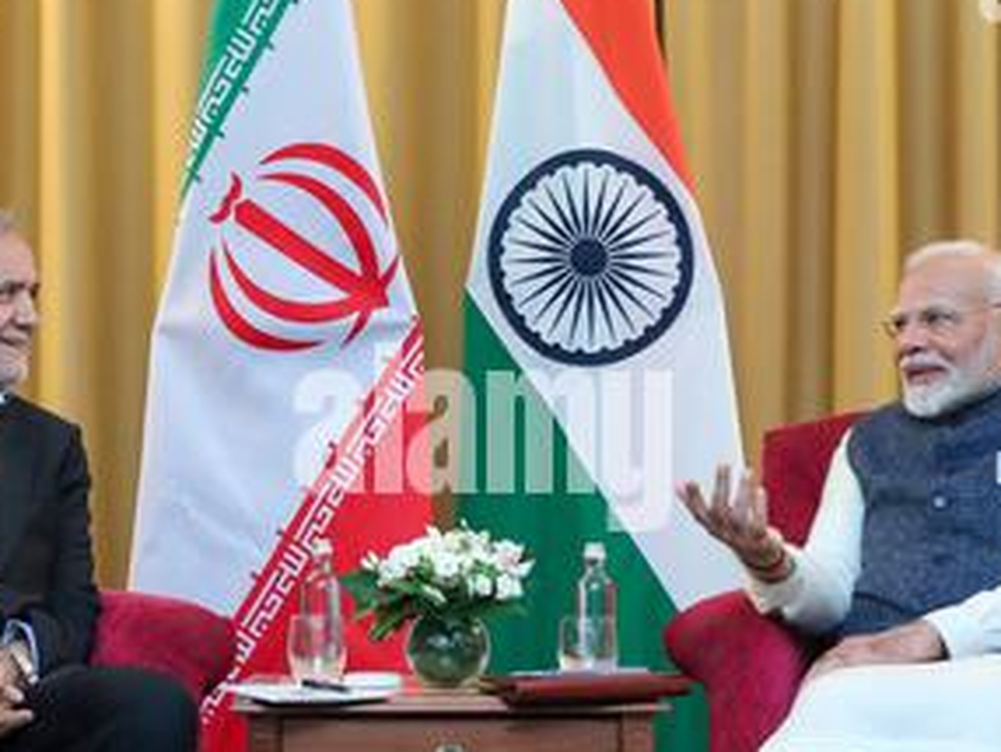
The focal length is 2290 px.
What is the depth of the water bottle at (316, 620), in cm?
350.6
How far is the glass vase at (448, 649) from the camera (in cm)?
348.6
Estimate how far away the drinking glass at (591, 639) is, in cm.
356.1
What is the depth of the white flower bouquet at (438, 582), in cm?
347.1
